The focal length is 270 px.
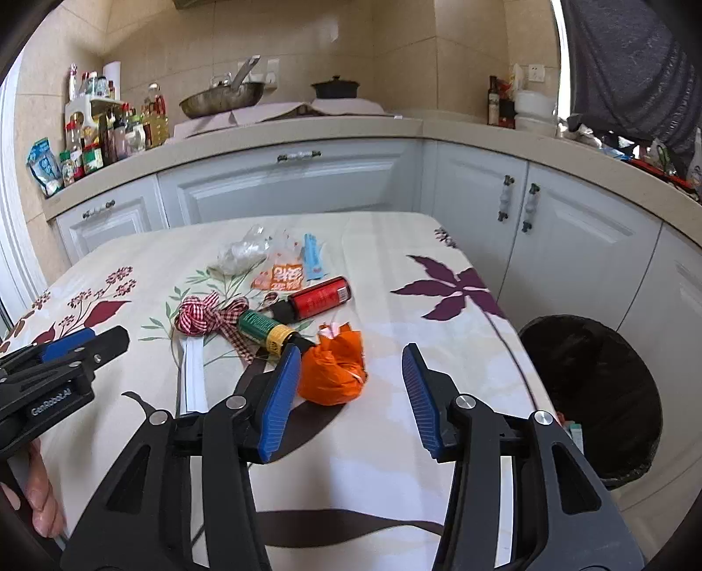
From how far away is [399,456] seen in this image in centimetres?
12.9

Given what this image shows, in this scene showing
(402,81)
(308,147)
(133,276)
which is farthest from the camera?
(402,81)

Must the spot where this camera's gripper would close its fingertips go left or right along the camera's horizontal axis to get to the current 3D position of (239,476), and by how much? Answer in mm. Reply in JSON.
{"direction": "left", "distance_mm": 28}

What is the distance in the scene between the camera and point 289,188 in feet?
2.323

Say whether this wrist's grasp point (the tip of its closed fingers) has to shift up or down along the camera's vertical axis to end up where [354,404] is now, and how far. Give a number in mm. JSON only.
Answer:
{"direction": "down", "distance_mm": 40}

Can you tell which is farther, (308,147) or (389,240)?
(308,147)

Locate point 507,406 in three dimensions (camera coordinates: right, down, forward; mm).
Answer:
(105, 83, 147)

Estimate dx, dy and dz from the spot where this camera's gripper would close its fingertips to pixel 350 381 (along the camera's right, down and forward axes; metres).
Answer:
(-0.002, 0.019, 0.018)

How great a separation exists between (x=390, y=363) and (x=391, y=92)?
1.228 meters

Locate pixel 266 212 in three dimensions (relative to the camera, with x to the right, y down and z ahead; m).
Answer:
(-0.238, -0.198, 0.717)

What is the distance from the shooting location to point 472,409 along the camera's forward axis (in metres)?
0.072

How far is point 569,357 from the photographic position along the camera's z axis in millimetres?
320

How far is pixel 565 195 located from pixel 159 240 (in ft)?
2.688

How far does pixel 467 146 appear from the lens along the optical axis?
2.058 ft

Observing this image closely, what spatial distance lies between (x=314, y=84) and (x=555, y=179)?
2.870ft

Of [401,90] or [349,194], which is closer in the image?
[349,194]

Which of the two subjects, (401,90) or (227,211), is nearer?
(227,211)

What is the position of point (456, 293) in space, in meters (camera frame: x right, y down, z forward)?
(0.104, 0.010, 0.254)

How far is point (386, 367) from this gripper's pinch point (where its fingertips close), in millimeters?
65

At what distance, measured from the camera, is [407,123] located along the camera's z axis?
2.358 ft

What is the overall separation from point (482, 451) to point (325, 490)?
0.100 meters

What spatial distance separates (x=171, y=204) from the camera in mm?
587

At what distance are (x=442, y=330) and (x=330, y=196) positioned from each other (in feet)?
2.119

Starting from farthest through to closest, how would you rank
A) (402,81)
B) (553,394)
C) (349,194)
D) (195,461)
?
(402,81)
(349,194)
(553,394)
(195,461)

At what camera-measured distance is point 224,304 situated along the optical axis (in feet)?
0.820

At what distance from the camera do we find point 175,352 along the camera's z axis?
0.632 feet

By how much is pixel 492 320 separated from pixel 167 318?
316mm
